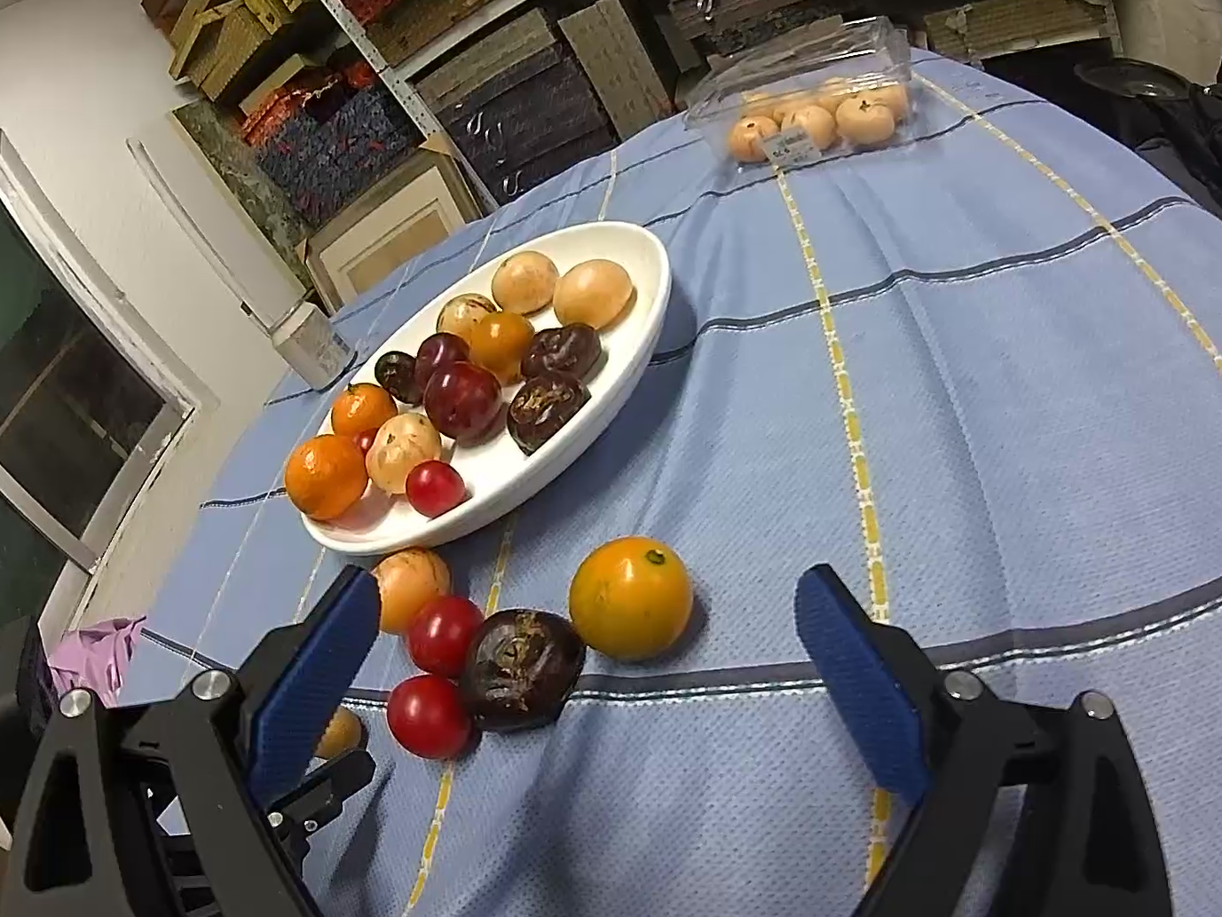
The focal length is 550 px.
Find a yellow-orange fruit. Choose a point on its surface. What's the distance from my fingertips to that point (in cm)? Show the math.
Where the fingertips would meet: pixel (590, 573), depth ≈ 12.9 cm
Yellow-orange fruit: pixel (630, 596), depth ≈ 14.8 cm
Forward = object depth - fingertip depth = 14.8 - 12.9 = 1.9 cm
Right of the fingertips ≈ 1.1 cm
Down from the fingertips ≈ 1.2 cm
Straight-line distance = sqrt(forward^2 + right^2 + down^2) = sqrt(1.9^2 + 1.1^2 + 1.2^2) = 2.5 cm
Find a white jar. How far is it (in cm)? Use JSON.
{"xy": [310, 342], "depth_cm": 51.4}
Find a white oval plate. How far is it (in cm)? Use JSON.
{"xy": [639, 257], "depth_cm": 30.2}
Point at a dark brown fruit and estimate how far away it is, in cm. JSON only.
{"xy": [521, 667], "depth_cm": 16.3}
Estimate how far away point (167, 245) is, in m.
1.18
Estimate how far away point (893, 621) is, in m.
0.13
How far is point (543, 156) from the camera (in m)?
1.31
